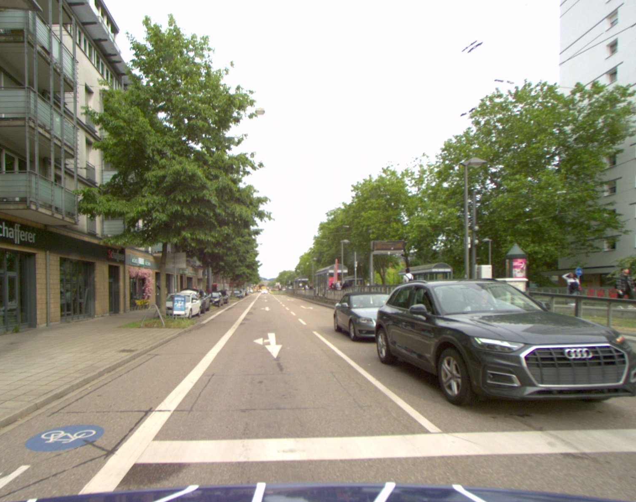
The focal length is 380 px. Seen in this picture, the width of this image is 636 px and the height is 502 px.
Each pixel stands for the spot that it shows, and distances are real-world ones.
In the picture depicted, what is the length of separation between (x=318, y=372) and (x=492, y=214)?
39113 millimetres

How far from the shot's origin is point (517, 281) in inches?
1412

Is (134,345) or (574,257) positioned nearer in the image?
(134,345)

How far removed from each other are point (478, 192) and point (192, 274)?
33.6 m

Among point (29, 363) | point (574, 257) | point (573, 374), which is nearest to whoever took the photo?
point (573, 374)

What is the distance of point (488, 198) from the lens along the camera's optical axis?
46.4 meters

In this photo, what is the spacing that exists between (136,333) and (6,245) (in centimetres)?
526

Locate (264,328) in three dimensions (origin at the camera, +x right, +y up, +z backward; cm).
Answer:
(-268, -372, -1786)

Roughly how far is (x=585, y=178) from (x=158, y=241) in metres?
39.2

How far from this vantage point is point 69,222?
45.5 feet

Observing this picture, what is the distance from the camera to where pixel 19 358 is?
8.02 metres

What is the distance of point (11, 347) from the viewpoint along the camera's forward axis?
9664 millimetres

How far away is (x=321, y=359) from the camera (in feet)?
31.5

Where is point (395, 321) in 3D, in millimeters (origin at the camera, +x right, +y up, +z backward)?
(1353, -1326, -7249)

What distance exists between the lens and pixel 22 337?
11500 millimetres

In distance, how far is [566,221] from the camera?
41.7 m

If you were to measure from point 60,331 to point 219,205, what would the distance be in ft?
26.0

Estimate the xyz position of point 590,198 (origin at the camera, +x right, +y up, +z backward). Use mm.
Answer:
(23465, 4276, -38580)

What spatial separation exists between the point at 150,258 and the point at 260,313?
33.4 ft

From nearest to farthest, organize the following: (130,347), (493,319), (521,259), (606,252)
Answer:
(493,319), (130,347), (521,259), (606,252)

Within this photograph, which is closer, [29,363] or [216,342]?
[29,363]

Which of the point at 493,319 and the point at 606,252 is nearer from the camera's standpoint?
the point at 493,319

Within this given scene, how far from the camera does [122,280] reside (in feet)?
72.7
